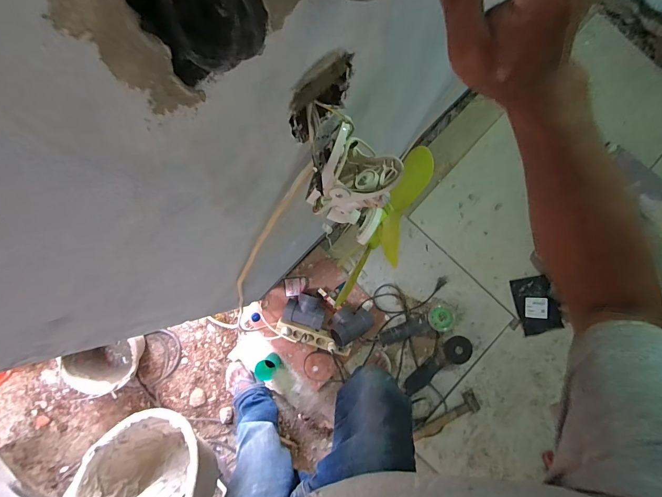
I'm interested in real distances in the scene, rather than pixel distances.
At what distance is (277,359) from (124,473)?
62.1cm

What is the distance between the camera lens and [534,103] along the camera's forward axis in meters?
0.237

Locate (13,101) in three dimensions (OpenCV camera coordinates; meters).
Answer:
(-0.116, -0.053, 0.130)

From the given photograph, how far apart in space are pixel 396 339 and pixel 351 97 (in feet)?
3.466

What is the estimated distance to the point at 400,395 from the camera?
767 mm

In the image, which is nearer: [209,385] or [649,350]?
[649,350]

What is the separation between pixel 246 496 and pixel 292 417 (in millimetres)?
712

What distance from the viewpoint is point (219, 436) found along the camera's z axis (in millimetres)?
1335

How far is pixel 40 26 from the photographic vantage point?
0.119 m

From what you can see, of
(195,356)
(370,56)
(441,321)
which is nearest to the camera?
(370,56)

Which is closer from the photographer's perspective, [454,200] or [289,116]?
[289,116]

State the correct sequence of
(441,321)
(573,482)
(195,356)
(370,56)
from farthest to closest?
1. (195,356)
2. (441,321)
3. (370,56)
4. (573,482)

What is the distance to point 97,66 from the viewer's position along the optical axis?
0.466 feet

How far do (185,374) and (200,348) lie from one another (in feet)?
0.381

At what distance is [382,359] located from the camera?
1.254 metres

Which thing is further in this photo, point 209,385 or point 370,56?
point 209,385

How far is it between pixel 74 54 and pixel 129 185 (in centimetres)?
9.0

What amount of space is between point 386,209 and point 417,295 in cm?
78.4

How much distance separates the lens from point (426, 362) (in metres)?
1.209

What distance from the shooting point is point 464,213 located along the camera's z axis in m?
1.284

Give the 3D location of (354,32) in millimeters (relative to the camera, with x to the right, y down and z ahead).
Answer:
(20, -179, 282)

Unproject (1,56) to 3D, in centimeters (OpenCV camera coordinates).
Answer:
(-10.8, -6.3, 11.8)

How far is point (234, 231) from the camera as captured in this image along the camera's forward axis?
1.375ft
